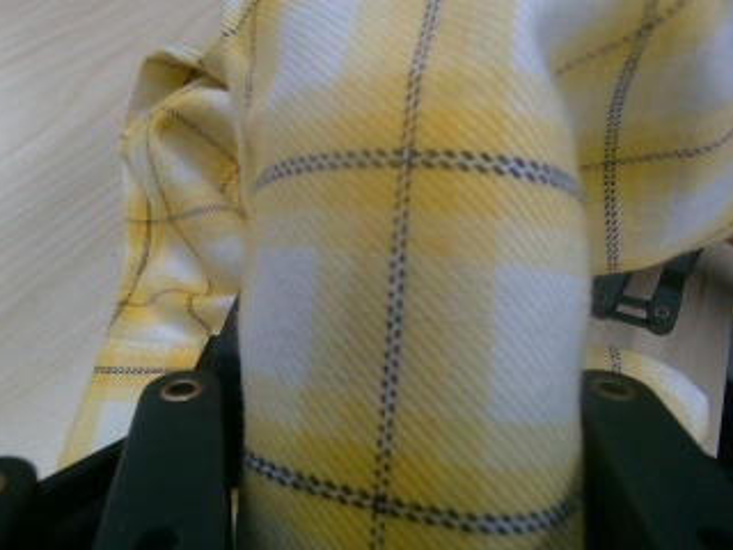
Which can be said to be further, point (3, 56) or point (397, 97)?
point (3, 56)

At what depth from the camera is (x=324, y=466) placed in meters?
0.062

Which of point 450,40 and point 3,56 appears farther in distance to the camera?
point 3,56

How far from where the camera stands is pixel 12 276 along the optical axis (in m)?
0.187

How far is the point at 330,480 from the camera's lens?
6.2 cm

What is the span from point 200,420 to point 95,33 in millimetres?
289

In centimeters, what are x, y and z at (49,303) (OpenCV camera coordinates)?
(-12.7, 1.2, 18.7)

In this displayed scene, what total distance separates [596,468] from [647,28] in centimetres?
7.1

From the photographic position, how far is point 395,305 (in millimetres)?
61

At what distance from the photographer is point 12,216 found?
7.87 inches

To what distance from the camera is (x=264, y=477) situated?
66 mm

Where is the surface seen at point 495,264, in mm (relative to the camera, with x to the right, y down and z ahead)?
(15, -1, 60)

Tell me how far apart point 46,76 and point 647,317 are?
1.002 feet

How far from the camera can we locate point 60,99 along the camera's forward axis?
0.783ft

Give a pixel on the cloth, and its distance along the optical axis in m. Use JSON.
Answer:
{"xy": [408, 230], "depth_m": 0.061}

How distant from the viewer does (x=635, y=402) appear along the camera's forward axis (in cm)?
7.7

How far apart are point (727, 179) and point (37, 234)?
0.232m

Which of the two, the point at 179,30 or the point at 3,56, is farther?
the point at 179,30
